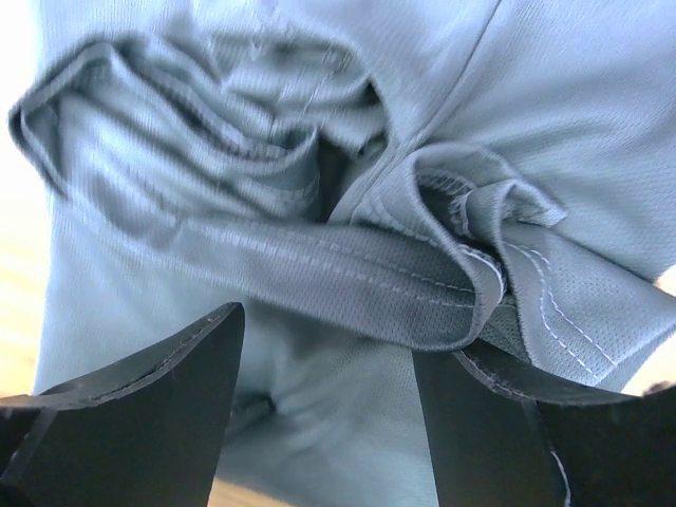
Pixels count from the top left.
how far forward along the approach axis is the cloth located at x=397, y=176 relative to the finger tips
~14 millimeters
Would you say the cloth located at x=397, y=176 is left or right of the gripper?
right
